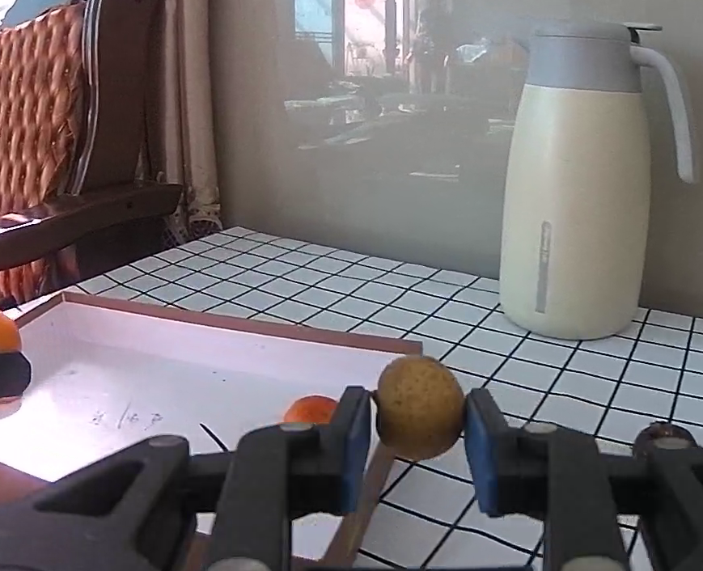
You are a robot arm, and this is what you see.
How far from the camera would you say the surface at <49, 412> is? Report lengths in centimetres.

40.5 cm

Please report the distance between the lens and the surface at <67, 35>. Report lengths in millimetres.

760 mm

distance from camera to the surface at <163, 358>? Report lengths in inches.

18.9 in

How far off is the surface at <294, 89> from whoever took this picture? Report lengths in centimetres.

76.8 cm

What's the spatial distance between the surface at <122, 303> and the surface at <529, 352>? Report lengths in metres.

0.343 m

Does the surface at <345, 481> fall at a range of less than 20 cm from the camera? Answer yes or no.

Yes

